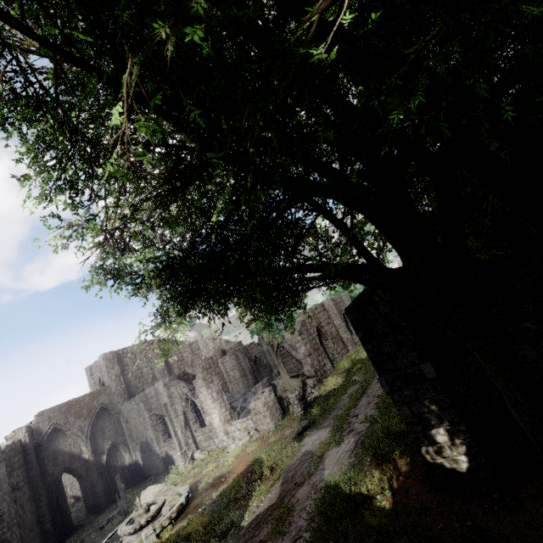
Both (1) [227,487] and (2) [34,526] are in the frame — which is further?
(2) [34,526]

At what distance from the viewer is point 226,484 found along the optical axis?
41.1ft

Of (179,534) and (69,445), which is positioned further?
(69,445)

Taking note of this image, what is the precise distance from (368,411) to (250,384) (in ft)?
87.8

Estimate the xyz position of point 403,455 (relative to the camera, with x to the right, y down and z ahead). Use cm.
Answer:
(396, 552, 816)

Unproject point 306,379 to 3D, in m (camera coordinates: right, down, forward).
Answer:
(2.73, 8.38, 21.03)

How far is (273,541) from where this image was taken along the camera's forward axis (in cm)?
739

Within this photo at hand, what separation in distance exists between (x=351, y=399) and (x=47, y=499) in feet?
84.5

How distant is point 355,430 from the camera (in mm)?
10945

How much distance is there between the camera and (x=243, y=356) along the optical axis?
122 feet

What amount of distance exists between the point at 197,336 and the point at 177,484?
116ft

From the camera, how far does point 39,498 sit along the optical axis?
69.1 feet

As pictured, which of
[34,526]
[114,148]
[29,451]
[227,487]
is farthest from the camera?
[29,451]

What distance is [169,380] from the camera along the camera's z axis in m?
23.2

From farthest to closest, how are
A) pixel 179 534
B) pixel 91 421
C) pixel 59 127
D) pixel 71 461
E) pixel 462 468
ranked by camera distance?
pixel 91 421 → pixel 71 461 → pixel 179 534 → pixel 462 468 → pixel 59 127

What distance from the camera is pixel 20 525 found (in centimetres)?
1850

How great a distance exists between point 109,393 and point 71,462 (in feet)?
20.5

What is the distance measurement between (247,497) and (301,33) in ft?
43.9

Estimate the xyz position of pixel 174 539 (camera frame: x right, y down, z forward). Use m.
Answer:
(-3.62, 9.97, 10.11)

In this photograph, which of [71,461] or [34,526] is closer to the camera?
[34,526]

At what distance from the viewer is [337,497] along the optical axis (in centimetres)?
723

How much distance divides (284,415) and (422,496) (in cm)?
1241

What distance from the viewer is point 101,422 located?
2709 cm
